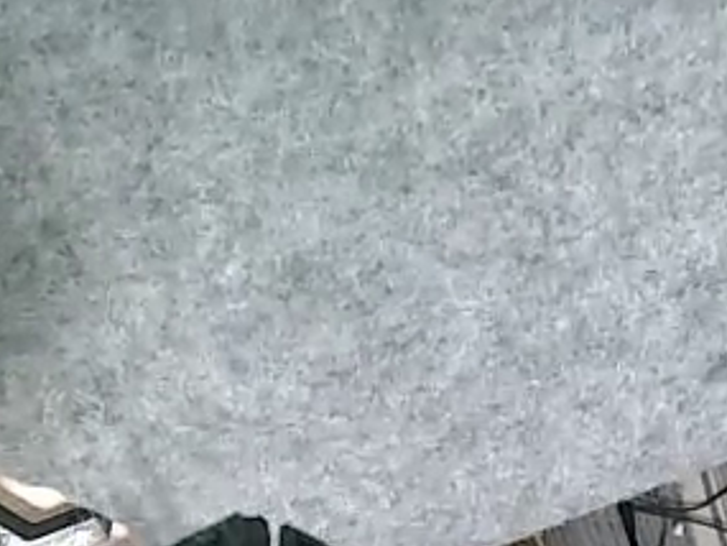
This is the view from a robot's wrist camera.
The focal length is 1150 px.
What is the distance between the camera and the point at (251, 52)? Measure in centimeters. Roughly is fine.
The depth is 21 cm.

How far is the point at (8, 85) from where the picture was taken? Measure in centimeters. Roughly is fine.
I'd say 20 cm.

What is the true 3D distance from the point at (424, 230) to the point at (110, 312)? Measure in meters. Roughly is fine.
approx 0.06 m

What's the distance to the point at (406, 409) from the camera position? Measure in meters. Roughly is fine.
Looks like 0.23 m.

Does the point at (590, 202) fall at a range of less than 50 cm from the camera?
yep

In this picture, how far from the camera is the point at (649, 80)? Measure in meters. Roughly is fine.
The depth is 0.22 m.

